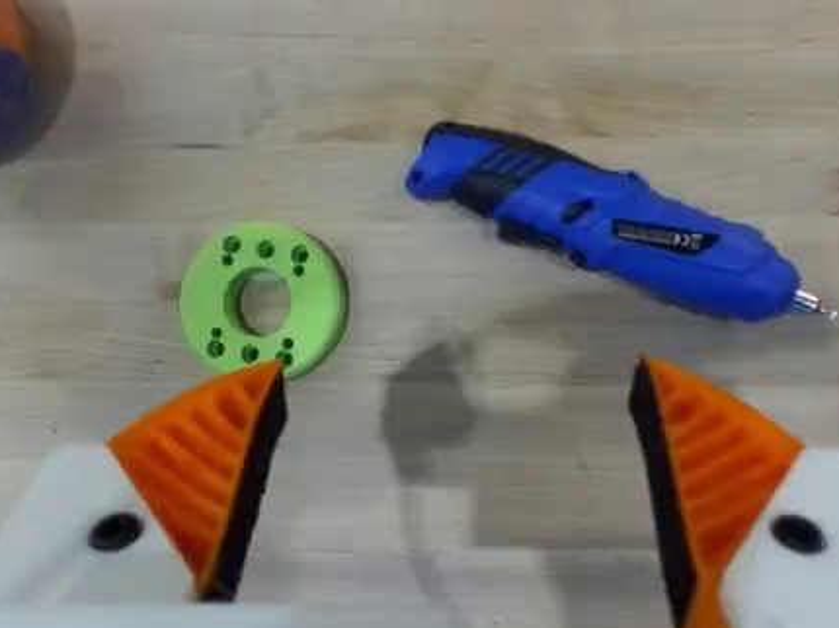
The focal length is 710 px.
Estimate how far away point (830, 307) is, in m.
0.381
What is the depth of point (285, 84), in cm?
41.1
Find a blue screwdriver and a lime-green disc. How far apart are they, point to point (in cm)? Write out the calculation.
Blue screwdriver: at (572, 207), depth: about 35.3 cm
Lime-green disc: at (256, 250), depth: about 38.7 cm
Offset in the image plane: about 16.6 cm
Depth offset = 38.7 - 35.3 = 3.4 cm
Straight-line distance = sqrt(offset in the image plane^2 + depth offset^2) = sqrt(16.6^2 + 3.4^2) = 16.9 cm
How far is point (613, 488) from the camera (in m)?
0.387
